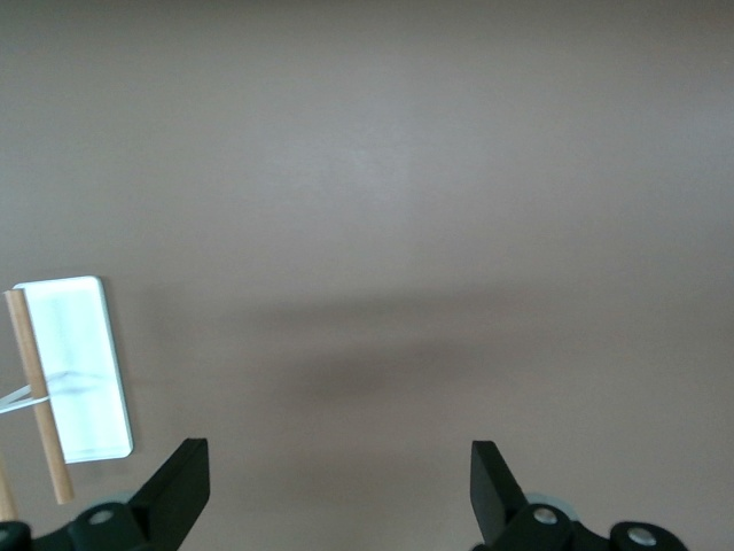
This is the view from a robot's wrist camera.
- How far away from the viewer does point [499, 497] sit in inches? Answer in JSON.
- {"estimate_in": 4.5}
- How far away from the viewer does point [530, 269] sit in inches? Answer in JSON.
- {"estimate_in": 21.7}
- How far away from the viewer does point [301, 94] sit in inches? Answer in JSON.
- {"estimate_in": 20.6}
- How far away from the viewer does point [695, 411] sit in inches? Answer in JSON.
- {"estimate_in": 22.7}
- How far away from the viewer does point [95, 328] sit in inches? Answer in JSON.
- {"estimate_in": 22.0}
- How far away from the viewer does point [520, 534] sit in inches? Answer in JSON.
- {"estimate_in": 3.9}
